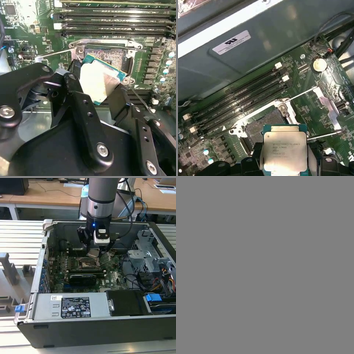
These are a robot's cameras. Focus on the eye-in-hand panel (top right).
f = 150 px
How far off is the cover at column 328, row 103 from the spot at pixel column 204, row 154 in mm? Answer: Approximately 193 mm.
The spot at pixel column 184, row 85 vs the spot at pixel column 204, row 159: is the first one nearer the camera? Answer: Yes.
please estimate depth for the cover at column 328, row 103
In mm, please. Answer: Approximately 218 mm.
